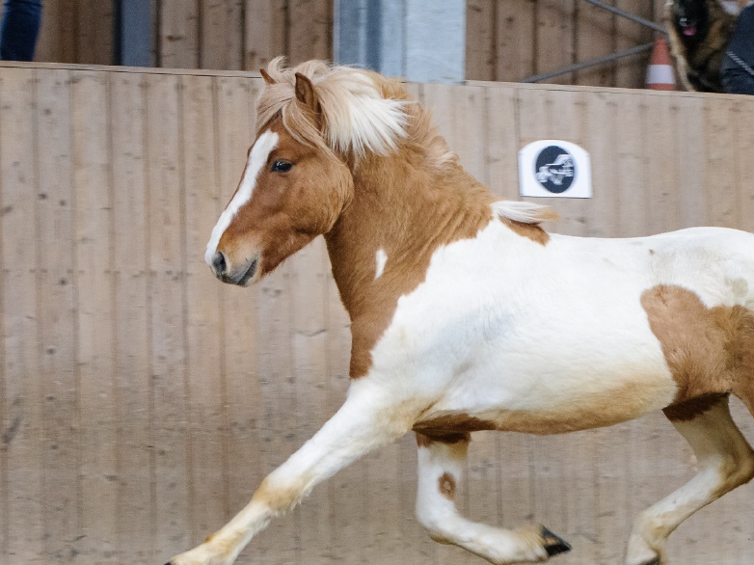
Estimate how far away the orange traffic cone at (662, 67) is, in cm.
1451.6
